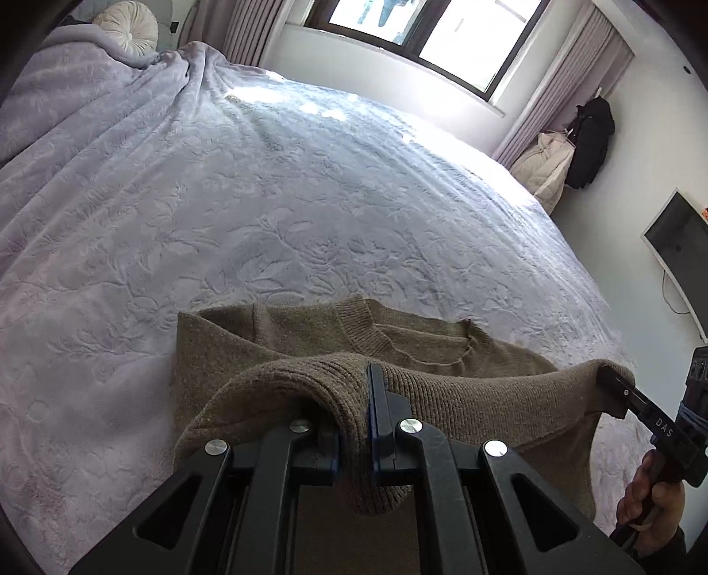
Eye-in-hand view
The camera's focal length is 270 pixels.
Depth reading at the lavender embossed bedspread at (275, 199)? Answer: Somewhere near 322 mm.
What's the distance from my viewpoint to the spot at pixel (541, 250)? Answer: Depth: 599 mm.
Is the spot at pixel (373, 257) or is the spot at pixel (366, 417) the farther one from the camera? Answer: That's the spot at pixel (373, 257).
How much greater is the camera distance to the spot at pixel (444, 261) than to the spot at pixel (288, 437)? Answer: Estimated 293 mm.
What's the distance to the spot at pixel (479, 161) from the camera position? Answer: Around 951 mm.
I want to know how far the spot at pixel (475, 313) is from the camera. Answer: The spot at pixel (475, 313) sits about 326 mm away.
